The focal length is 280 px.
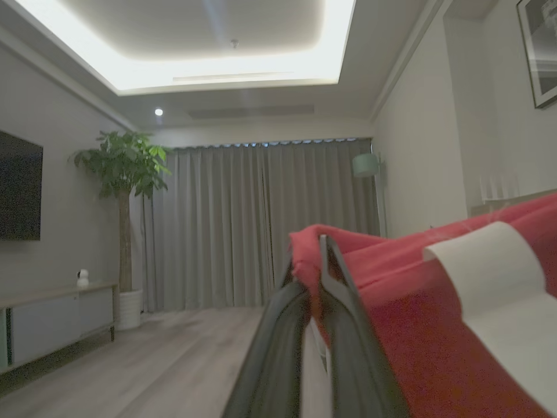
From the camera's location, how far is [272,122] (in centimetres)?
357.4

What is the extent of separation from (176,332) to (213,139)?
2.207 metres

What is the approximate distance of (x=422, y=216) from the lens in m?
2.192

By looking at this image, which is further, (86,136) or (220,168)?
(220,168)

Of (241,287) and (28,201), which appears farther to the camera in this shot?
(241,287)

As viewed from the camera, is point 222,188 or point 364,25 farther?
point 222,188

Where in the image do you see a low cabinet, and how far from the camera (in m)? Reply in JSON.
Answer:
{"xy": [28, 325], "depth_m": 1.697}

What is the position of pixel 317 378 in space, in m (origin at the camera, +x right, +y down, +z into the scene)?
(0.199, 0.887, 1.417)

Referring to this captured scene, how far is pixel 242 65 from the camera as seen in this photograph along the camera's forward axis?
2.833 meters

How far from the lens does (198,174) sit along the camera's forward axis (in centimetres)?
361.4

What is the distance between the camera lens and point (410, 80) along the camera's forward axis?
2.289 metres

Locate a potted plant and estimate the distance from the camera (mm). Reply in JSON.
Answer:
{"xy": [124, 168], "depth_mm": 2843}

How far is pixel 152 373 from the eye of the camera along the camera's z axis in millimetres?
1696

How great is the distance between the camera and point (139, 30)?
7.886 feet

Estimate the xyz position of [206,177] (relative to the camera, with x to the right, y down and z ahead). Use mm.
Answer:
(-867, -373, 3600)

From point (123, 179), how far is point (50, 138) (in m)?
0.652

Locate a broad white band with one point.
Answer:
(498,290)

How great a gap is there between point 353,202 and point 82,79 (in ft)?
9.758

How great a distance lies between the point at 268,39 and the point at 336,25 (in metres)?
0.593

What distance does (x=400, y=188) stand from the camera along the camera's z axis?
8.683 feet
